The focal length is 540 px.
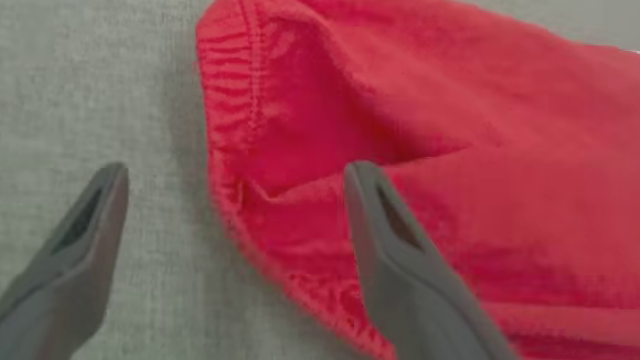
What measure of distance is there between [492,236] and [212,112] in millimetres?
90

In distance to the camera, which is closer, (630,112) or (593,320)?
(593,320)

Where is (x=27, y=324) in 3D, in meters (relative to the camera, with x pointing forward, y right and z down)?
(0.068, -0.040, 0.020)

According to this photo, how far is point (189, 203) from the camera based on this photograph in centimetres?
15.0

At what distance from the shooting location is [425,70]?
186 millimetres

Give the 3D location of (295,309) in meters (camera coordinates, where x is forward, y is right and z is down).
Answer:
(0.152, -0.007, 0.036)

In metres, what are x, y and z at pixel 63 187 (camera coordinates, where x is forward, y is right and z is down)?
(0.134, -0.068, 0.002)

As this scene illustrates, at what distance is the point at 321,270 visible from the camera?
15.1cm

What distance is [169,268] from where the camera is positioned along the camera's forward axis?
0.14 meters

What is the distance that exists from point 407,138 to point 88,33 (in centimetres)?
10.5

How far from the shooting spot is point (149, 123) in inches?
6.13

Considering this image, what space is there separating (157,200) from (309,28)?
0.07m

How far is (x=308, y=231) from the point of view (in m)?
0.15

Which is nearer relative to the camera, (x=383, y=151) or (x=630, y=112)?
(x=383, y=151)

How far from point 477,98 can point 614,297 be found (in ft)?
0.25

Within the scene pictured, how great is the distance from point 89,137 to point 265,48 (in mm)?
56

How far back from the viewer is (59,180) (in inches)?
5.28

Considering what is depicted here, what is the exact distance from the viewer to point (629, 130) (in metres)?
0.24

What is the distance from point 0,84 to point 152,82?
0.04m

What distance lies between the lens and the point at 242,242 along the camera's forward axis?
0.14 metres
